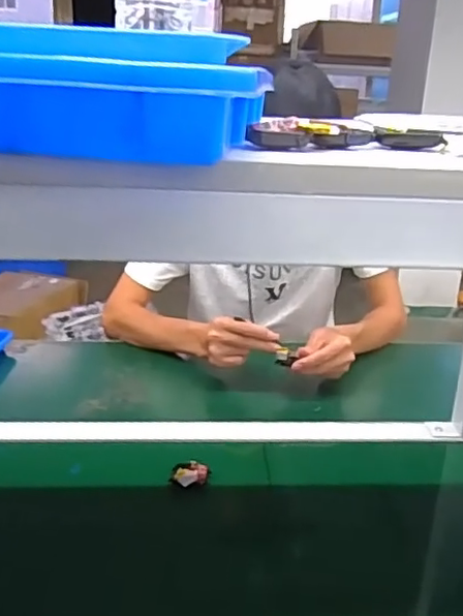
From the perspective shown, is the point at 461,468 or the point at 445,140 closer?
the point at 445,140

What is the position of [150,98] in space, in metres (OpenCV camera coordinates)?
(-0.036, -0.092, 0.272)

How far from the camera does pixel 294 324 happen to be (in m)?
1.181

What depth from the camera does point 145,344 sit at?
3.408 ft

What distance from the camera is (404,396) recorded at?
1.185 m

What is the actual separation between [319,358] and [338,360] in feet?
0.101

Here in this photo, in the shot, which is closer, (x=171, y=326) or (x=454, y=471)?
(x=454, y=471)

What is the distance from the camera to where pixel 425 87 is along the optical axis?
242.3 centimetres

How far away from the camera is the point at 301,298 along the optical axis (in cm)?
115.1

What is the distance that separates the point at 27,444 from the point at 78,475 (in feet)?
0.238

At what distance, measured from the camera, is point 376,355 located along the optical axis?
110.6 centimetres

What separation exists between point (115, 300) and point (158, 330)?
0.122 m

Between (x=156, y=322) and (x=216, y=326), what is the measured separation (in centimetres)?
16.1

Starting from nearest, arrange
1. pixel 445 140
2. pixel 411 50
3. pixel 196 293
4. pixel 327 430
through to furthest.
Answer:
pixel 445 140, pixel 327 430, pixel 196 293, pixel 411 50

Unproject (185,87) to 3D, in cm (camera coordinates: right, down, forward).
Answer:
(-2.0, -9.5, 26.6)

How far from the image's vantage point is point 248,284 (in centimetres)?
114.1

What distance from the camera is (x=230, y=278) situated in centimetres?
115.3

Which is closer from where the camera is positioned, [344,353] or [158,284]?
[344,353]

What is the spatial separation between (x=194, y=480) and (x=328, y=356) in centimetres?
28.3

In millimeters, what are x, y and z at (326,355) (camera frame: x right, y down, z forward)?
(137, 68, 895)

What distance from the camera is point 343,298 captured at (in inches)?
49.57

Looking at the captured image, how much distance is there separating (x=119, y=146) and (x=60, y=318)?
1607mm

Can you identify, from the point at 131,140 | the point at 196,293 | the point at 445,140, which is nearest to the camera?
the point at 131,140
